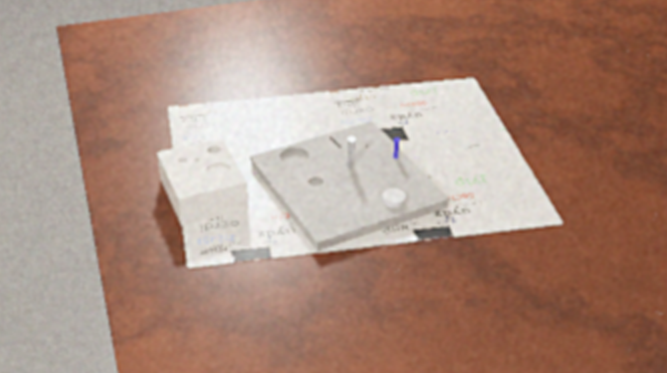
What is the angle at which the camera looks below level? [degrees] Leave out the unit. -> 37
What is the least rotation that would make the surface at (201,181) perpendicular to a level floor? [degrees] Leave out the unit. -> 87
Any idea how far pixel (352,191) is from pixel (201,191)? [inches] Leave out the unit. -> 7
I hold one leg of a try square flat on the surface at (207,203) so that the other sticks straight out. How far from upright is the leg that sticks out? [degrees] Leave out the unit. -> 89
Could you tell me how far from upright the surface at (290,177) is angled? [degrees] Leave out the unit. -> 90
